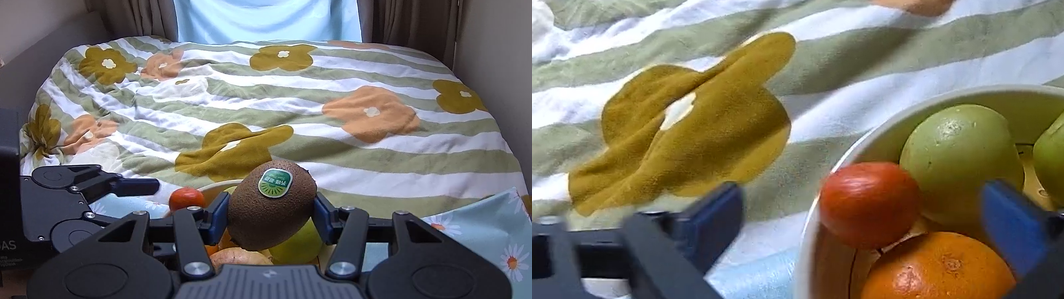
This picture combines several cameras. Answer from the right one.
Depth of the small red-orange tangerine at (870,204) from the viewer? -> 6.7 in
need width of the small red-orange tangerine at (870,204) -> 1.5 in
